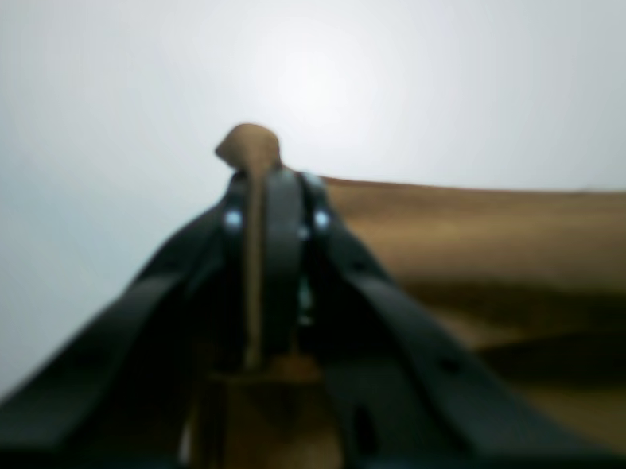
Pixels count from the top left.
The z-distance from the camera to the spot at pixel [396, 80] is 21.0 centimetres.
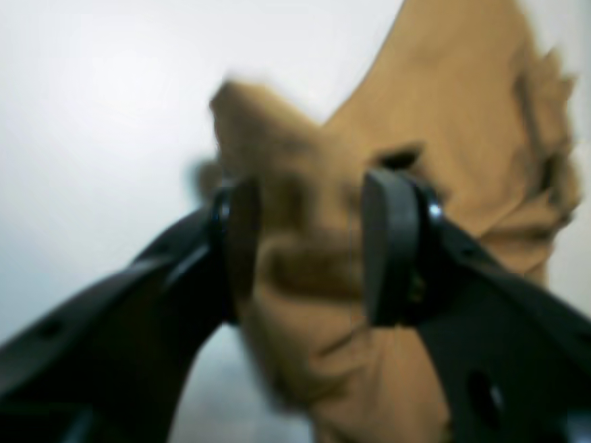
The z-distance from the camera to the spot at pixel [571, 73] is 41.8 centimetres.
